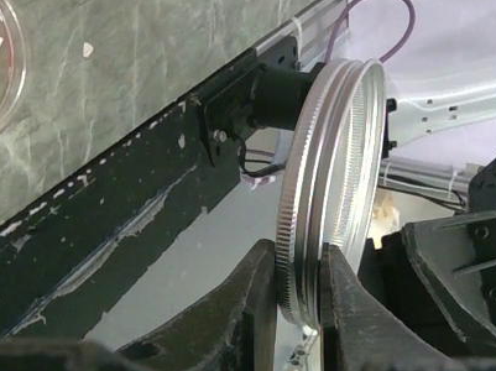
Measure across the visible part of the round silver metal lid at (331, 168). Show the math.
Physical size ≈ 7.5 cm
Edges: (306, 325), (349, 61)
Size in the image = √((349 - 306)² + (325 - 61)²) = 267 px
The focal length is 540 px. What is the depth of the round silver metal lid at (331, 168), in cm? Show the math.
Distance = focal length × physical size / size in the image = 540 × 7.5 / 267 = 15.2 cm
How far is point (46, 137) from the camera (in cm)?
34.1
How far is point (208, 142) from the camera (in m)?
0.504
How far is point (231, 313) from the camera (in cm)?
9.2
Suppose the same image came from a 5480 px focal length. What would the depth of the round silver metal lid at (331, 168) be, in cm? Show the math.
Distance = focal length × physical size / size in the image = 5480 × 7.5 / 267 = 153.9 cm
